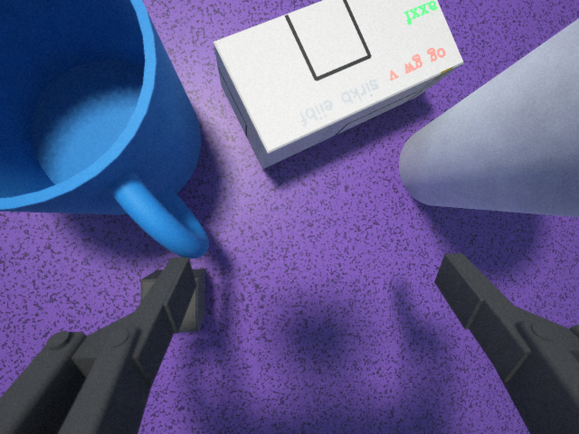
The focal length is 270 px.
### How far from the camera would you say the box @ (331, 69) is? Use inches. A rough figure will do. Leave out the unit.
5

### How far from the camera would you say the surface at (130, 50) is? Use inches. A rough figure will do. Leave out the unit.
5

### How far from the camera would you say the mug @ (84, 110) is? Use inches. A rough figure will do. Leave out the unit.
6

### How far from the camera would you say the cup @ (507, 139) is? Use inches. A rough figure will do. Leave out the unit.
4

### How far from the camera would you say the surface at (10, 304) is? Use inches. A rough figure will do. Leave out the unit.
6

